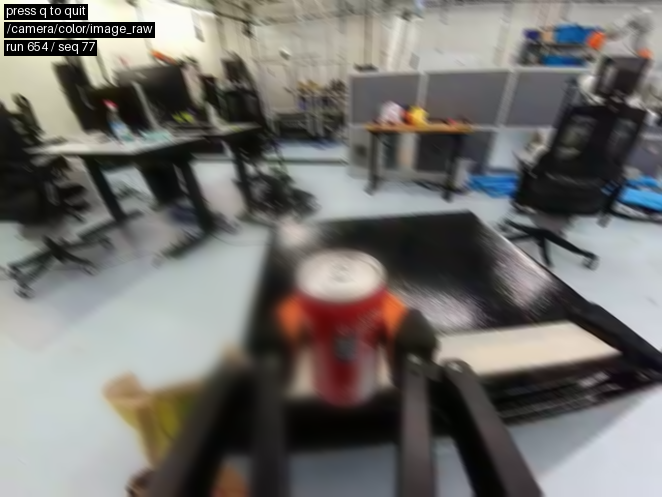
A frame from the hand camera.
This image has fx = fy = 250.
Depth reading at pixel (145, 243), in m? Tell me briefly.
The range from the camera to pixel (145, 243) is 2.12 m.

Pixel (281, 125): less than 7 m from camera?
yes

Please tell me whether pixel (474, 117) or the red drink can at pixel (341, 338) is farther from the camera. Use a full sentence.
For pixel (474, 117) versus the red drink can at pixel (341, 338), the deeper object is pixel (474, 117).

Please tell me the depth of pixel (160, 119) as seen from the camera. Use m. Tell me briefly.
The distance from the camera to pixel (160, 119) is 1.86 m.

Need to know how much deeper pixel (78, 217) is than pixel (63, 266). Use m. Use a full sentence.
Subtracting the depth of pixel (63, 266) from that of pixel (78, 217) gives 0.60 m.

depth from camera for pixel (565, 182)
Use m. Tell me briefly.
The camera's distance to pixel (565, 182) comes out to 1.51 m.

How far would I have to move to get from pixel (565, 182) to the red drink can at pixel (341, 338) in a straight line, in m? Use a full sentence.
The vector from pixel (565, 182) to the red drink can at pixel (341, 338) has a length of 2.00 m.

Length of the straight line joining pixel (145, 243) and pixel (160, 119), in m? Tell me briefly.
Pixel (145, 243) and pixel (160, 119) are 1.02 m apart.

